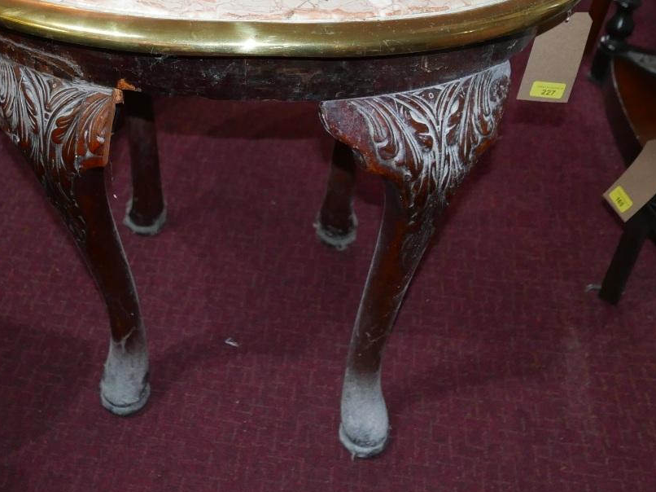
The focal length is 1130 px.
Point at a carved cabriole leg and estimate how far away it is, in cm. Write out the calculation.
Pixel: (412, 212)
Endpoints: (347, 446), (441, 85)
Apparent size = sqrt((441 - 347)^2 + (446 - 85)^2) = 373 px
Real size ≈ 35.5 cm
Distance = focal length * real size / apparent size = 1130 * 35.5 / 373 = 107.5 cm
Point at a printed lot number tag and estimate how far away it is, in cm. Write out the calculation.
Pixel: (556, 60)
Endpoints: (532, 101), (583, 11)
Apparent size = sqrt((583 - 532)^2 + (101 - 11)^2) = 103 px
Real size ≈ 10.1 cm
Distance = focal length * real size / apparent size = 1130 * 10.1 / 103 = 110.8 cm
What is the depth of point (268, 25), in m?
0.950
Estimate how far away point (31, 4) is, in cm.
97.6
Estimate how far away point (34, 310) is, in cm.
145.7
